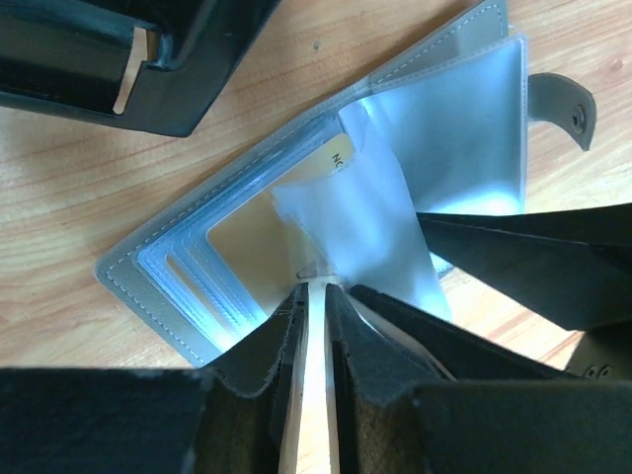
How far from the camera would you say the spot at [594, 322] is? 155 millimeters, roughly.
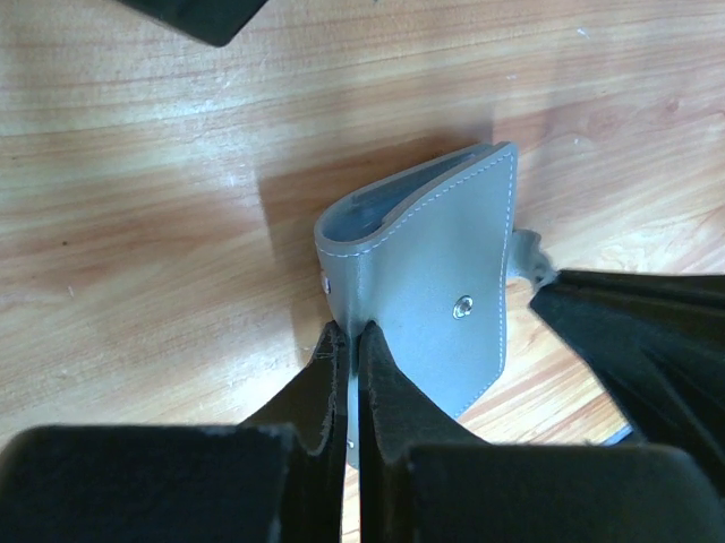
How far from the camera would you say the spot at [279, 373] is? 160 millimeters, roughly.
